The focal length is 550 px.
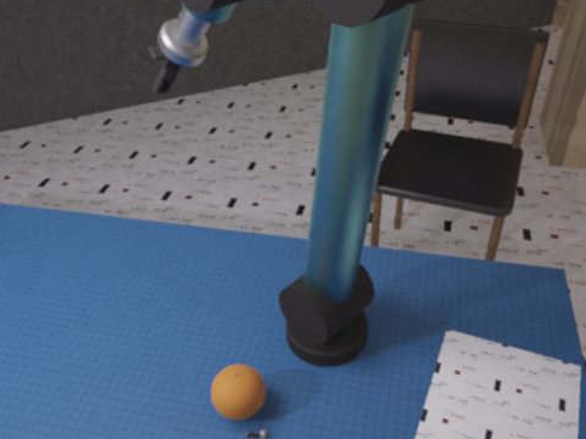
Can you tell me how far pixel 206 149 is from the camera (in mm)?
2892

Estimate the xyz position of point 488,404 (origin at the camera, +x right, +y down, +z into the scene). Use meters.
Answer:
(0.290, 0.275, 0.807)

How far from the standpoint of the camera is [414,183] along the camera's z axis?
175.0 cm

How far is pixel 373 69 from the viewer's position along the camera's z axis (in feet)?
1.852

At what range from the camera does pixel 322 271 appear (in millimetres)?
776

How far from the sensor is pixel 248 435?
0.774 meters

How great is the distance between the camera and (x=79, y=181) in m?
2.694

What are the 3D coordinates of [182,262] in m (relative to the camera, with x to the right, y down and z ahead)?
(-0.217, 0.085, 1.090)

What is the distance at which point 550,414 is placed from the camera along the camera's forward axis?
2.590ft

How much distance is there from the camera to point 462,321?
0.938 metres

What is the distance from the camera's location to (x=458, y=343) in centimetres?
90.0

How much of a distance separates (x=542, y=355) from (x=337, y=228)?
0.431 metres

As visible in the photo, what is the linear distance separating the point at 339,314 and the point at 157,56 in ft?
1.537

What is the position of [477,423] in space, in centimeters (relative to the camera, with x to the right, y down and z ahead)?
(26.6, 29.5, 78.2)
